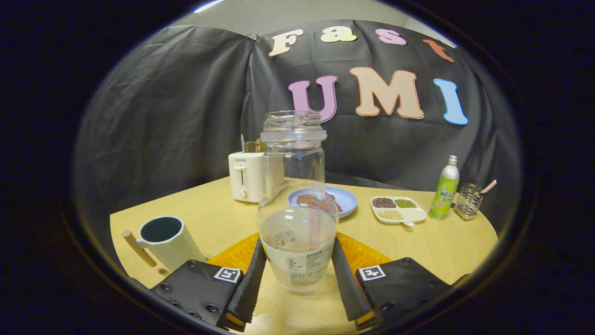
**Question:** Which is nearer to us in this shot, the surface at column 407, row 214 or the surface at column 416, row 117?
**Answer:** The surface at column 407, row 214

**Question:** The surface at column 286, row 236 nearer to the lens than the surface at column 397, row 236? Answer yes or no.
**Answer:** Yes

**Question:** Tell me the distance from the viewpoint to the surface at column 306, row 182. Roughly is fine. Spell it out.
**Answer:** Nine centimetres

**Question:** So how far away from us is the surface at column 315, row 216 in this picture? Roughly is fine. Spell it out.
**Answer:** Ten centimetres

**Question:** For this image, is the surface at column 280, row 242 less than 15 centimetres away from the camera? Answer yes or no.
**Answer:** Yes

**Question:** What's the 3D distance the surface at column 280, row 242 to the surface at column 315, row 216? Roughly is fine. Spell it out.
**Answer:** Three centimetres

**Question:** Report the point-to-point distance between the surface at column 306, row 182 and the surface at column 407, row 214. Roughly is fine. Spell it out.
**Answer:** Thirty-eight centimetres

